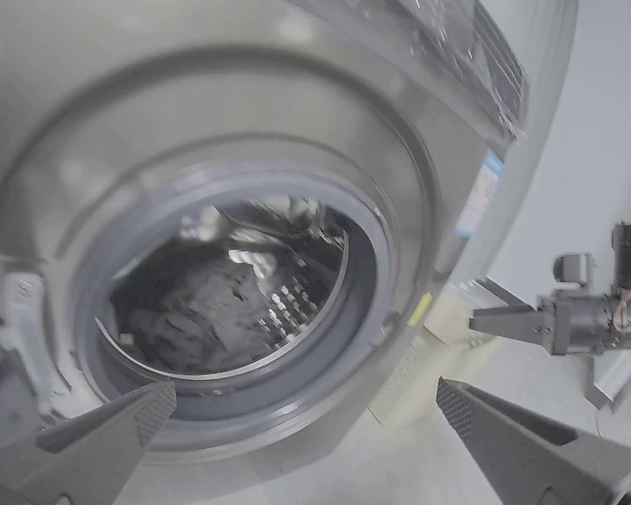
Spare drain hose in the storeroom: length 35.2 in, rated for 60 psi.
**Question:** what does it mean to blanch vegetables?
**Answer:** Boil briefly, then chill in ice water

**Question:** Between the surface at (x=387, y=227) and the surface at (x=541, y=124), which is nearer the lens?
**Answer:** The surface at (x=387, y=227) is the nearer one.

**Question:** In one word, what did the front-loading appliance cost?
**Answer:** Unknown

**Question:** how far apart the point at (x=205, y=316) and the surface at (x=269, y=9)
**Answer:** ~41.4 centimeters

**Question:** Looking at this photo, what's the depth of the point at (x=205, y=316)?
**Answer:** 42.4 centimeters, roughly.

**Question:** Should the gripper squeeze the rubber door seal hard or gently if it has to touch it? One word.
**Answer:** Gently

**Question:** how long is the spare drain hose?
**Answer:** 35.2 in

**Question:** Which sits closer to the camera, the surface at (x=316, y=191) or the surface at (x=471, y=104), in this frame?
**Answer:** The surface at (x=316, y=191) is the nearer one.

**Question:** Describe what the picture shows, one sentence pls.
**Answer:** A gripper's two jaws are in front of an open front-loading washer with grey material inside its metal drum, and another robot gripper is visible on the right.

